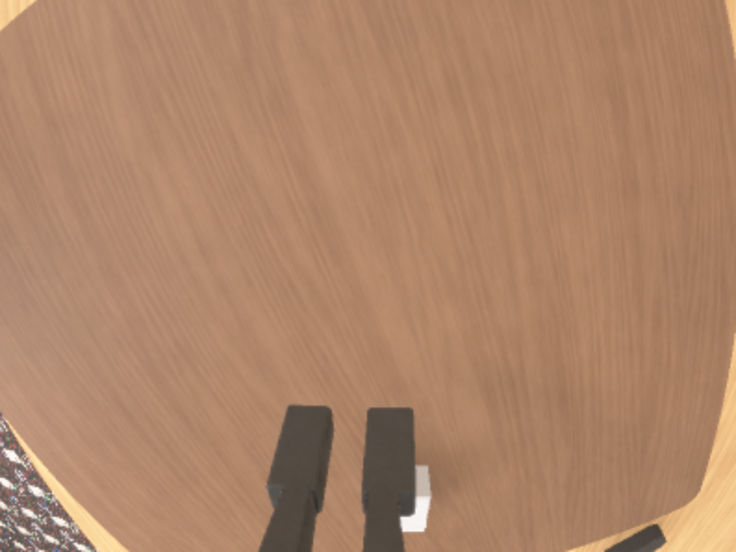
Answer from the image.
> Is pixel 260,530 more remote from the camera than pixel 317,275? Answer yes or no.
Yes
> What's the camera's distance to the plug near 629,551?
About 0.216m from the camera.
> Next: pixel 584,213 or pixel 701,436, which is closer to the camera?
I'd say pixel 584,213.
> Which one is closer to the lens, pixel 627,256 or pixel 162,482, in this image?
Looks like pixel 627,256.
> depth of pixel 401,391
Estimated at 0.169m.
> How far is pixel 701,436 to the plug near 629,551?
roughly 0.096m
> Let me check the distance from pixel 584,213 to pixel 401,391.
Just about 0.093m.
